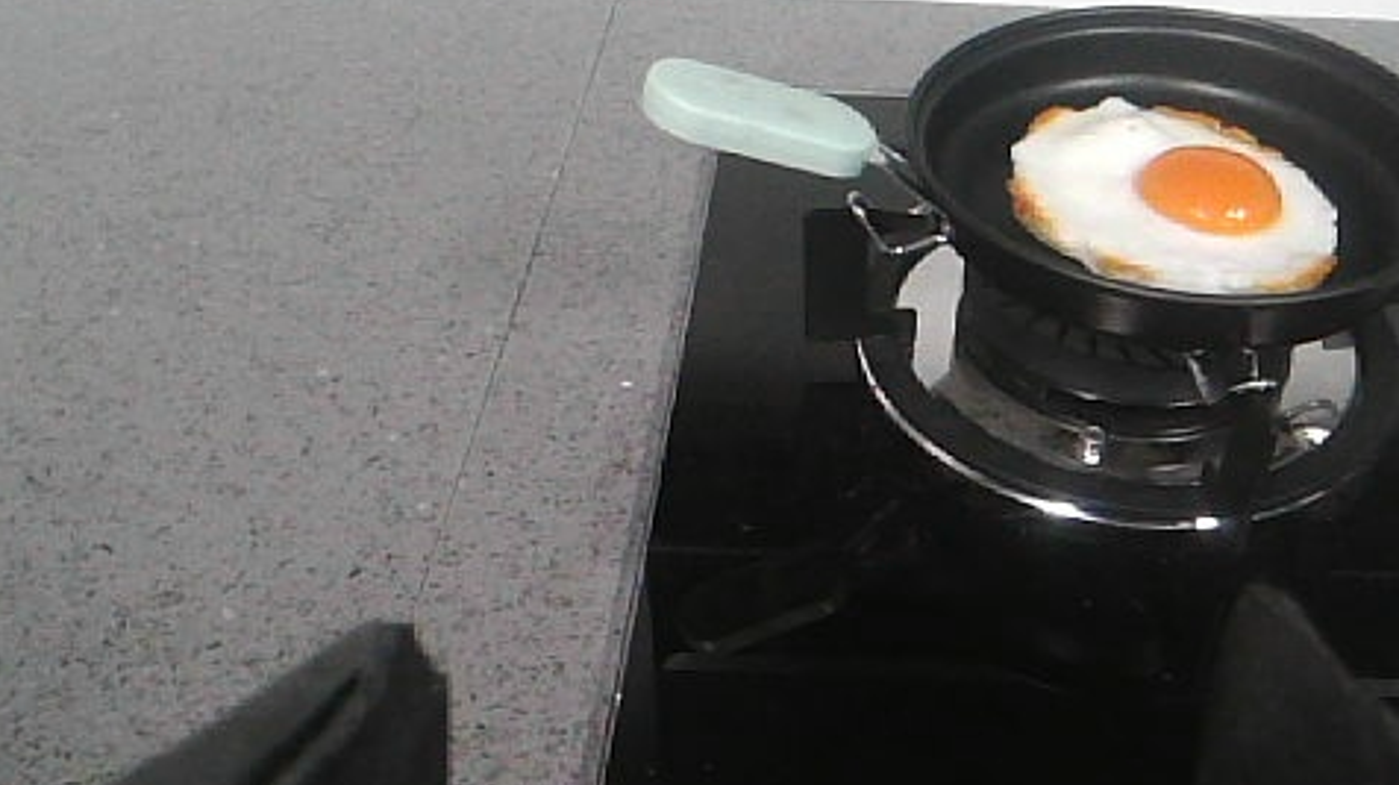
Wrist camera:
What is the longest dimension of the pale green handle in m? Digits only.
0.064

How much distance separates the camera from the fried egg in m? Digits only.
0.420

